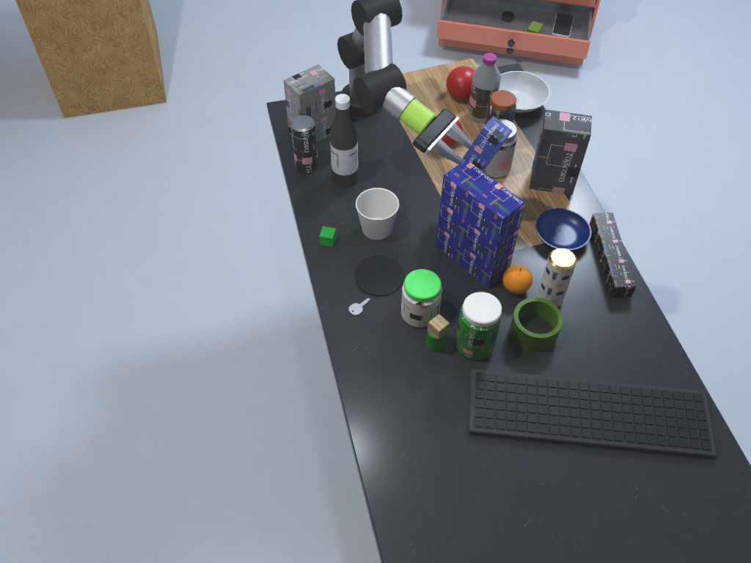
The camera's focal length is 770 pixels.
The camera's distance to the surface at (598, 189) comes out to 2.65 m.
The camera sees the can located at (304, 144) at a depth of 1.68 m.
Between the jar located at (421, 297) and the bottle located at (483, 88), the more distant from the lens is the bottle.
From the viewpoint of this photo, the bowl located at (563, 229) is 1.66 m away.
